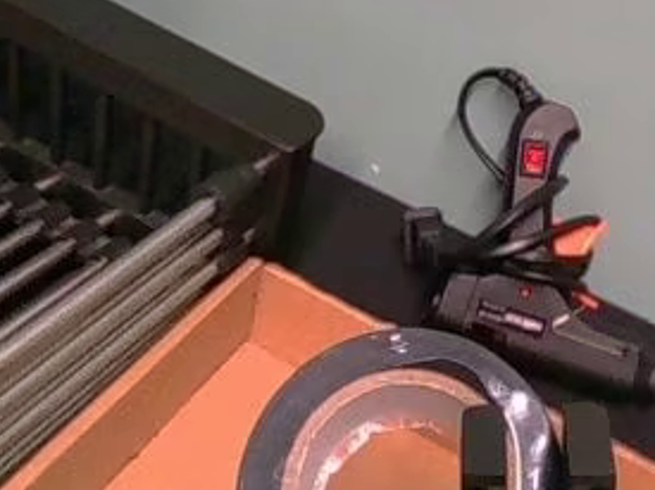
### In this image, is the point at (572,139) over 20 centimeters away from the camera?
Yes.

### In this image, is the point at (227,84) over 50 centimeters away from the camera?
No.

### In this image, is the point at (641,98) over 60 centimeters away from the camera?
No.

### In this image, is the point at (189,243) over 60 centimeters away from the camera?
No.

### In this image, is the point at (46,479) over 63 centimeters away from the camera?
No.

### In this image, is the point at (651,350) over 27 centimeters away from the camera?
Yes.

